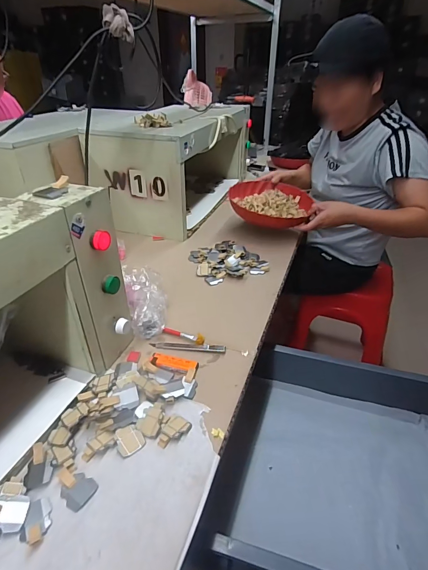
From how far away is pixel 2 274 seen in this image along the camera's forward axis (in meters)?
0.346

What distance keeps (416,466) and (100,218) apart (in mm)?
745

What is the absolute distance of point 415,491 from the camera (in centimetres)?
63.6

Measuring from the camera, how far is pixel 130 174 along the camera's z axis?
0.904 m

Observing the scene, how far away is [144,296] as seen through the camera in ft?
2.021

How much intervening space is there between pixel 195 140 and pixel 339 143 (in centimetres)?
44.0

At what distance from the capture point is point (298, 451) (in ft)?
2.278

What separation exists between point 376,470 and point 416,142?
2.519 feet

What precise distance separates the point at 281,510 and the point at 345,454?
174 millimetres

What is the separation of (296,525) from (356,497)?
0.127 m

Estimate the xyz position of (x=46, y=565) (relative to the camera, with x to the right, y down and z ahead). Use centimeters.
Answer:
(-17.0, 28.6, 34.5)

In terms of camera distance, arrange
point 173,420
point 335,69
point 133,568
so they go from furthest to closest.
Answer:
point 335,69
point 173,420
point 133,568

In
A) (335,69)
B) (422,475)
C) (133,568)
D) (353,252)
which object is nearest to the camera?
(133,568)

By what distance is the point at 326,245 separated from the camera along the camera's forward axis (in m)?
1.102

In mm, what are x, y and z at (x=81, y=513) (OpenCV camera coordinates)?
(-150, 260, 385)

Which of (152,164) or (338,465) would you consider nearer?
(338,465)

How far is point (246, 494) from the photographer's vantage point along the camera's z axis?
62.9 cm

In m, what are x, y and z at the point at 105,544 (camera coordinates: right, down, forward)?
(-0.116, 0.276, 0.361)

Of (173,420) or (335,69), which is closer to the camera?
(173,420)

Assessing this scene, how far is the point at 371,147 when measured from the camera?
0.901m

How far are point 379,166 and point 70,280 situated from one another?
32.32 inches

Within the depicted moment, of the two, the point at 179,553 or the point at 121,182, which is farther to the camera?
the point at 121,182

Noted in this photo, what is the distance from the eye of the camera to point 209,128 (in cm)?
98.2
